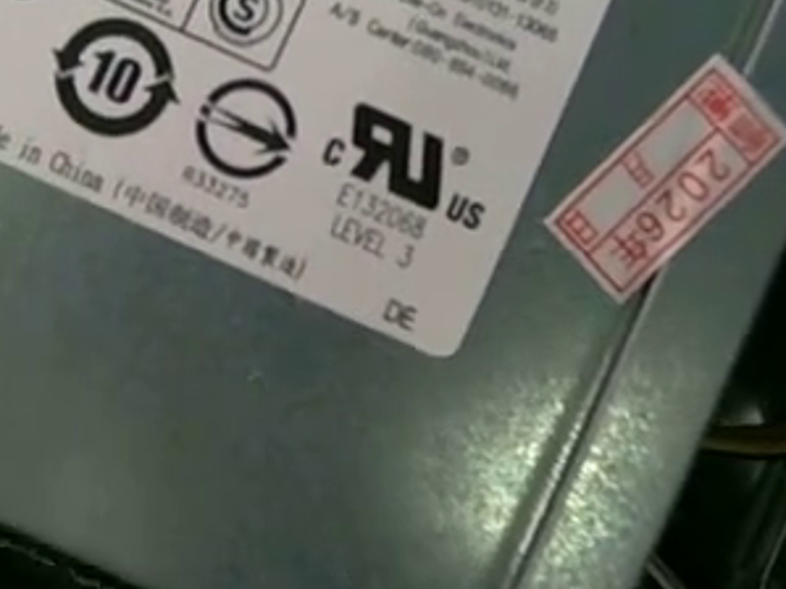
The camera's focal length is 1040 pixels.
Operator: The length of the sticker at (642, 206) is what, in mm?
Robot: 15 millimetres
